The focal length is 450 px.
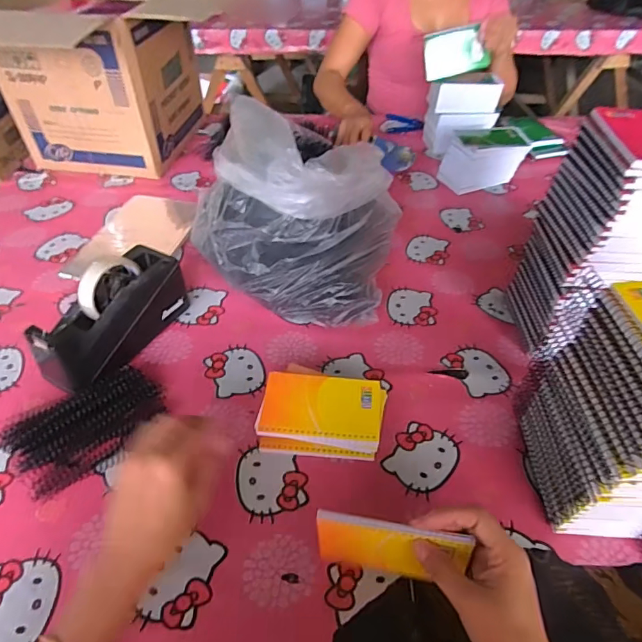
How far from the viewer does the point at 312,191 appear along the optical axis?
1.888ft

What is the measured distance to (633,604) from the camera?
41.9 cm

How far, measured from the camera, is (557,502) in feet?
1.471

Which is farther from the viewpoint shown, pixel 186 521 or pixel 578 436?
pixel 578 436

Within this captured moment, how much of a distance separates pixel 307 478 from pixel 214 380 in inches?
7.21

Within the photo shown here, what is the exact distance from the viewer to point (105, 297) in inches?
22.54

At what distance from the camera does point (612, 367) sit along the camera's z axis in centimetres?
36.4

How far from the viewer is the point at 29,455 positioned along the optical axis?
0.499 m

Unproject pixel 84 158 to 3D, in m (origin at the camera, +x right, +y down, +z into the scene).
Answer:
(-0.509, -0.350, 0.978)

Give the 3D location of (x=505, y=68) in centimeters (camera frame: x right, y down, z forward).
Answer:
(44.6, -61.0, 109.7)

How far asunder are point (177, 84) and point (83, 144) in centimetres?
24.1

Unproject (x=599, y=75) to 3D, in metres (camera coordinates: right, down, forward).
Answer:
(1.322, -1.167, 2.157)

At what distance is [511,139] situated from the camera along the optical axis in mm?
929

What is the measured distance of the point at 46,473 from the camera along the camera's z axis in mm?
491

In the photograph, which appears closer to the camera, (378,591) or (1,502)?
(378,591)

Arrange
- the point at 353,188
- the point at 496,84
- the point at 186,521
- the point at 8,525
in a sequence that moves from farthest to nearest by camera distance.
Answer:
the point at 496,84 > the point at 353,188 > the point at 8,525 > the point at 186,521

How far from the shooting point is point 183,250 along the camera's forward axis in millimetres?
788

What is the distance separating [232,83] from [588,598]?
2.753 metres

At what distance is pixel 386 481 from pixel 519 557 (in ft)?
0.552

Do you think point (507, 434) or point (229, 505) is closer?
point (229, 505)

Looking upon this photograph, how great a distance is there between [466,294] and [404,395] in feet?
0.768

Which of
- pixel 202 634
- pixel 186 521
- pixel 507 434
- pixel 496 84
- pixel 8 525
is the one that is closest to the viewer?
pixel 186 521

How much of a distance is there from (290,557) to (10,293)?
60.1 cm
